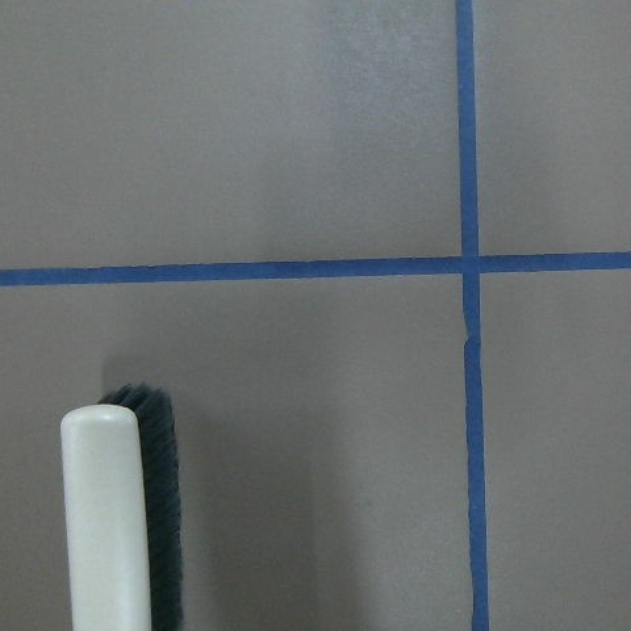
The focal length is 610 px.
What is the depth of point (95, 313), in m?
0.36
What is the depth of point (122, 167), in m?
0.36
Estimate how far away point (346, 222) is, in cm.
36.0
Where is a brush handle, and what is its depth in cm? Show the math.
Location: (101, 446)
Edge pixels: (66, 521), (144, 516)
Size in the image = sqrt((144 - 66)**2 + (521 - 516)**2) = 78 px
True size ~ 3.8 cm
Depth = focal length * true size / size in the image = 610 * 3.8 / 78 = 29.7 cm
